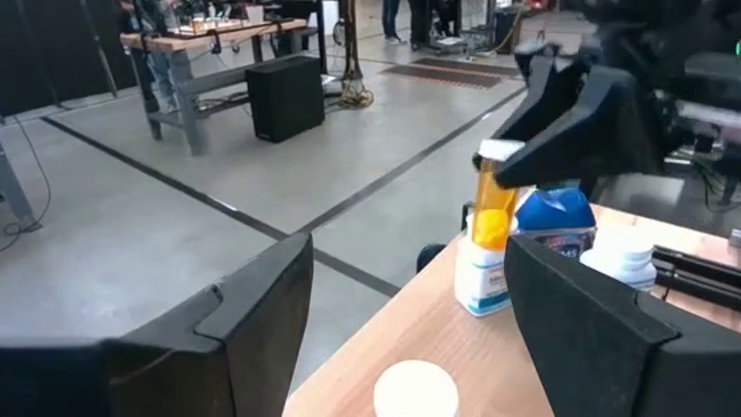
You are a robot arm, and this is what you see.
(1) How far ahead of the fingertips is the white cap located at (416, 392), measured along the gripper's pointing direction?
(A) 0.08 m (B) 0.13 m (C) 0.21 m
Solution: A
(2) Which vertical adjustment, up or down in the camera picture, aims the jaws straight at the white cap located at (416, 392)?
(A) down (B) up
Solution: A
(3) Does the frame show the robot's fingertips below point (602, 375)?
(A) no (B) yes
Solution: A
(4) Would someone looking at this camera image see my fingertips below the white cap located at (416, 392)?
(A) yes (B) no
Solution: B
